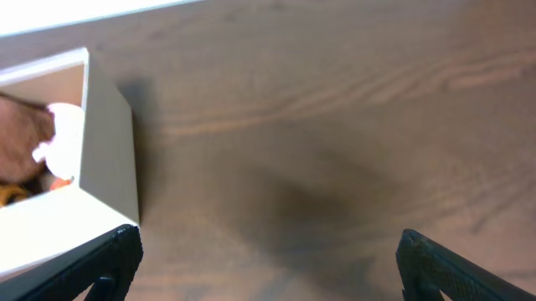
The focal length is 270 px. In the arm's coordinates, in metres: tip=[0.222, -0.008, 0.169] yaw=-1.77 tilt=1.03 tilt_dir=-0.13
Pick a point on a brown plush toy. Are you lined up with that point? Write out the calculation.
Brown plush toy: pixel (27, 121)
Spot straight below the gripper: (290, 300)
Gap right in the picture ~ -0.271 m
Gap up in the picture ~ 0.163 m
Picture right, in the arm's axes = (cos(yaw), sin(yaw)) = (cos(-1.77), sin(-1.77)) = (-0.198, -0.980)
Picture up, in the arm's axes = (-sin(yaw), cos(yaw)) = (0.980, -0.198)
Move = gap right * picture right + gap up * picture up = -0.271 * (-0.198, -0.980) + 0.163 * (0.980, -0.198) = (0.213, 0.233) m
Goal = tip + move = (0.222, -0.008) + (0.213, 0.233) = (0.435, 0.225) m
Length of the move = sqrt(0.213**2 + 0.233**2) = 0.316 m
Lined up (within 0.02 m)? 0.316 >= 0.02, so no
